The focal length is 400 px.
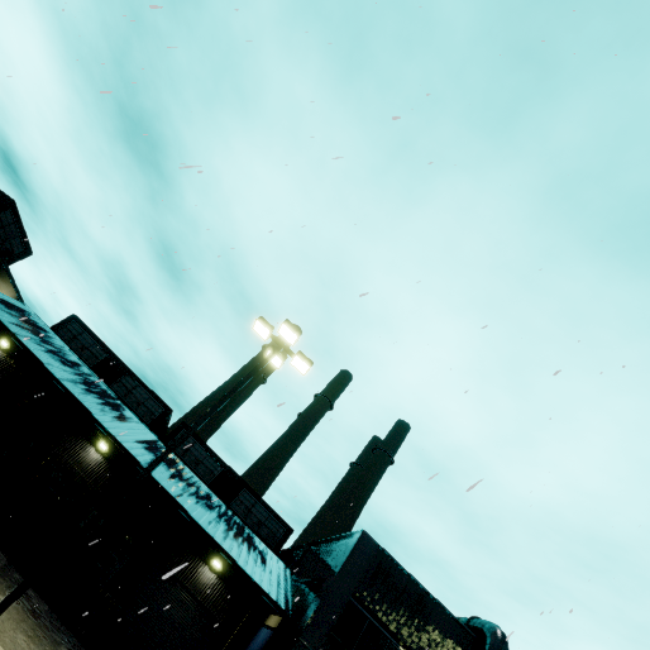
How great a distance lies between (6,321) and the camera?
19.9 metres

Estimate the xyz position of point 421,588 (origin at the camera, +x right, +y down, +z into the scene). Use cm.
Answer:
(433, 1211, 1890)

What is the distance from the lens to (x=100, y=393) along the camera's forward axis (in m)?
22.7

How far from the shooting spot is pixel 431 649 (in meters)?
17.8

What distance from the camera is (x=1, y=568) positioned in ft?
44.0

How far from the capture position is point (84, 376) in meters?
23.1

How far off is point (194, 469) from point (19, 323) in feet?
46.5

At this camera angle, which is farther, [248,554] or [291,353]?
[248,554]

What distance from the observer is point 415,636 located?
703 inches

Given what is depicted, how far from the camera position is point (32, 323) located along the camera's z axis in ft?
77.5

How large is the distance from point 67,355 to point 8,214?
9.67m

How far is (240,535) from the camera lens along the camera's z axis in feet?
71.4

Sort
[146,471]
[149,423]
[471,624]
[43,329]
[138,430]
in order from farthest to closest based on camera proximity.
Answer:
[149,423]
[43,329]
[138,430]
[471,624]
[146,471]

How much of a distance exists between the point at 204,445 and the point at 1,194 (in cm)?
2060

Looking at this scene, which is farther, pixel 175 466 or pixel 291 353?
pixel 175 466

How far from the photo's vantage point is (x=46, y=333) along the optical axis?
24.3 meters

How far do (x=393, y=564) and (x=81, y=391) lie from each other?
17625 millimetres

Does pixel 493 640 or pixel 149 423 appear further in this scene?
pixel 149 423

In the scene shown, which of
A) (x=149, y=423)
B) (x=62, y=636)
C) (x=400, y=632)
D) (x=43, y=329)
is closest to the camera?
(x=62, y=636)

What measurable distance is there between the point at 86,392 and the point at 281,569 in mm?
14455

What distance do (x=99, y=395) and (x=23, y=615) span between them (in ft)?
40.5

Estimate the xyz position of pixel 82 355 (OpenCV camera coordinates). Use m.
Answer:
(-17.95, 2.33, 28.74)

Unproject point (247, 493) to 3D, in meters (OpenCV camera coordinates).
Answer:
(-5.58, 11.86, 28.08)
